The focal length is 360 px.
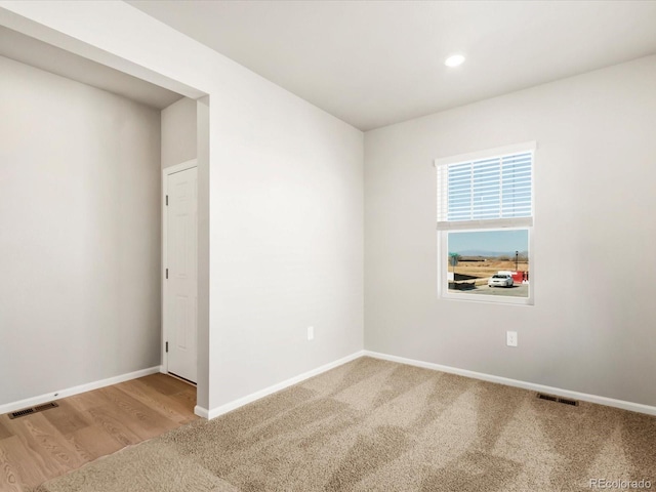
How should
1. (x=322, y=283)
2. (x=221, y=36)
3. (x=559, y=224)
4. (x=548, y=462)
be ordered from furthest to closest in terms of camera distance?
(x=322, y=283), (x=559, y=224), (x=221, y=36), (x=548, y=462)

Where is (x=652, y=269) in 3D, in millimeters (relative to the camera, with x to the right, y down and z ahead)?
(2363, 168, 2646)

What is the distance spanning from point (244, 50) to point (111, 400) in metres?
2.94

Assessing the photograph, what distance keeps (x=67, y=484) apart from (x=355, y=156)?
361 centimetres

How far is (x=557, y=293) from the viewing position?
3014mm

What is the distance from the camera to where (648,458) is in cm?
208

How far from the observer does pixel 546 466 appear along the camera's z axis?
2.02 meters

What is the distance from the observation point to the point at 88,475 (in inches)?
77.0

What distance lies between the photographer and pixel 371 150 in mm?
4211

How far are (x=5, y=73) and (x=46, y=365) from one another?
229 cm

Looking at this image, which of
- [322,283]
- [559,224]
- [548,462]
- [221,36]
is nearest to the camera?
[548,462]

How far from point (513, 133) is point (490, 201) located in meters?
0.62

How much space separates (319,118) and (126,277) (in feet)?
8.03

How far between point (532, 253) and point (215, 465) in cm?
291

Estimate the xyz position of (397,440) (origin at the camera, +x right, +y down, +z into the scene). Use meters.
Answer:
(0.44, 1.23, 2.30)

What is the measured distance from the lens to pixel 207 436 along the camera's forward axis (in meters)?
2.36

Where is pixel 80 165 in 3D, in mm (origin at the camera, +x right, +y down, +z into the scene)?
(-2162, -703, 3174)

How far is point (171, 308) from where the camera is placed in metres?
3.64

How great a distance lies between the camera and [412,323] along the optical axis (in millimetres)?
3838

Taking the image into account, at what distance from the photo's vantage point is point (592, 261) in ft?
9.38

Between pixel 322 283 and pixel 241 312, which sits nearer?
pixel 241 312

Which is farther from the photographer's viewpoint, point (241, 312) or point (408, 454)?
point (241, 312)
